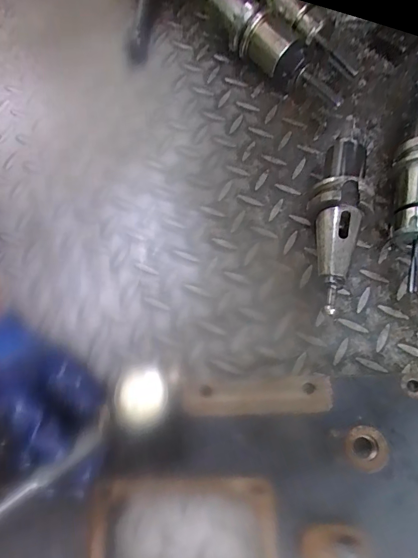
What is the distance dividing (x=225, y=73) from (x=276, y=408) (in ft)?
1.327

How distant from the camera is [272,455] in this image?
12.84 inches

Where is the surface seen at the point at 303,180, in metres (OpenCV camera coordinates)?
(0.102, -0.106, 0.454)

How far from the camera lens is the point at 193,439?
1.091 feet

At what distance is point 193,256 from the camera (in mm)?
425

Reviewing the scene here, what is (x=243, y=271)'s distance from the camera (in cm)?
41.7

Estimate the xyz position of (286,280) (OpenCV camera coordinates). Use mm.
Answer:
(78, 2, 409)

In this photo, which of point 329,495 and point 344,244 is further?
point 344,244

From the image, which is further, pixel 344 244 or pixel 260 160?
pixel 260 160

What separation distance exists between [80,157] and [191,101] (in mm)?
148

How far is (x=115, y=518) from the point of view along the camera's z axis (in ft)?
1.011

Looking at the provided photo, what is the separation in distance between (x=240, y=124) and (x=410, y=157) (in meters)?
0.186

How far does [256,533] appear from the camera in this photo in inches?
12.01

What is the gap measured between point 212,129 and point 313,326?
0.252 metres

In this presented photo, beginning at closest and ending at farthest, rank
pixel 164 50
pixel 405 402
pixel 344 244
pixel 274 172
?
pixel 405 402, pixel 344 244, pixel 274 172, pixel 164 50

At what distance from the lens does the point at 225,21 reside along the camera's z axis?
1.665ft

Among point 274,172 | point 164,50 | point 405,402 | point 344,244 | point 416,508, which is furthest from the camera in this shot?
point 164,50

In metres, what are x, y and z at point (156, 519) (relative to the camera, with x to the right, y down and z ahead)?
(-0.043, 0.198, 0.310)

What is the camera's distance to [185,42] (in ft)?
1.762

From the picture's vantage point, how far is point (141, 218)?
437 millimetres

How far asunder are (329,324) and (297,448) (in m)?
0.124

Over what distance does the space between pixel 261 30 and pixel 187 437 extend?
17.18 inches

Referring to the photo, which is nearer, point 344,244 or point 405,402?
point 405,402
